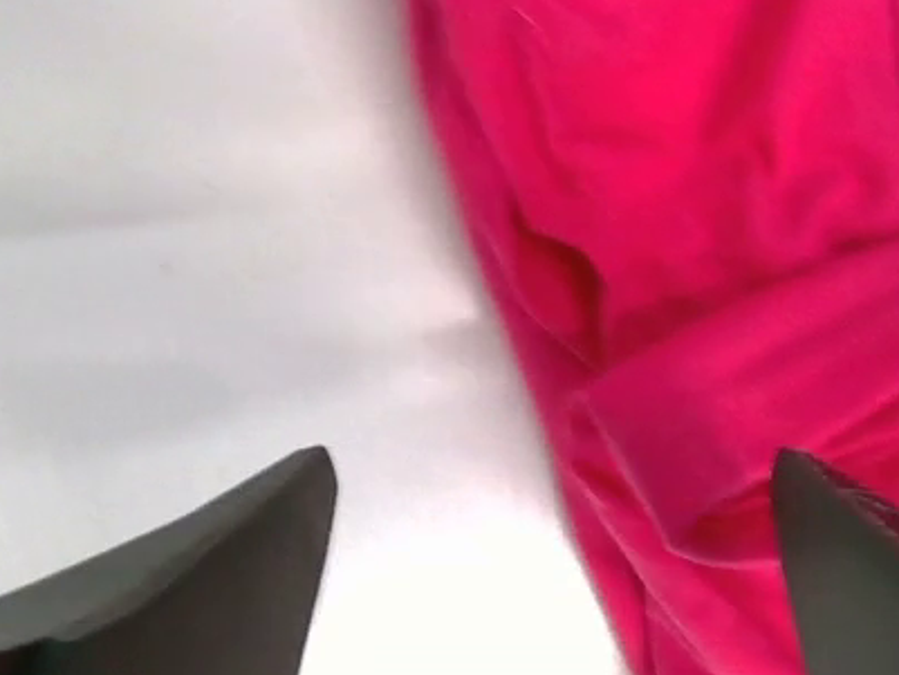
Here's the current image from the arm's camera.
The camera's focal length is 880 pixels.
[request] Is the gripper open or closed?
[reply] The gripper is open.
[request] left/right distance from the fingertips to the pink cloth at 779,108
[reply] 55 millimetres right
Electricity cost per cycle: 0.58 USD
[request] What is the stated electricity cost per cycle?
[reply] 0.58 USD
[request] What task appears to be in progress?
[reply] The gripper appears to be handling or folding a piece of fabric.
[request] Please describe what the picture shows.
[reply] The picture shows two dark gripper fingers over a bright pink-red cloth with folds and creases, lying on a white surface.
